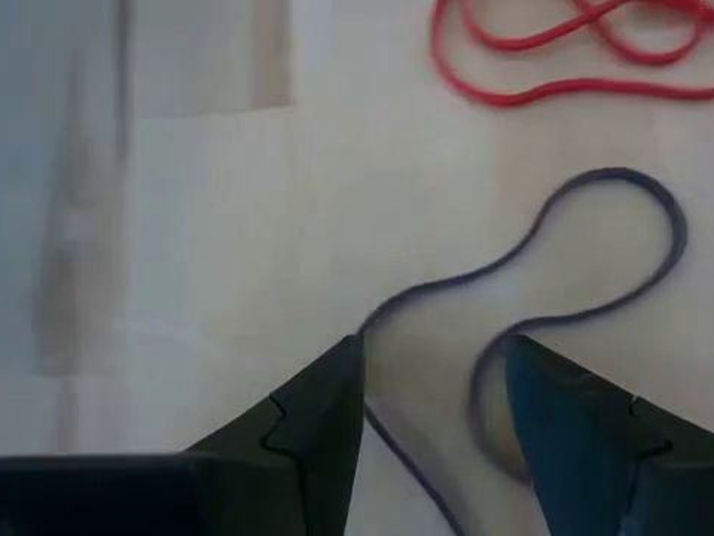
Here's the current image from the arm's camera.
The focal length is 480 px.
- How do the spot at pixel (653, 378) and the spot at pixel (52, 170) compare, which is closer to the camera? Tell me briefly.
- The spot at pixel (653, 378).
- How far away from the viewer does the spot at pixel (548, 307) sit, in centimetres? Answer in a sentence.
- It's 10.5 cm away.
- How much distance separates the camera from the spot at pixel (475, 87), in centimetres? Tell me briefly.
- Roughly 11.4 cm.
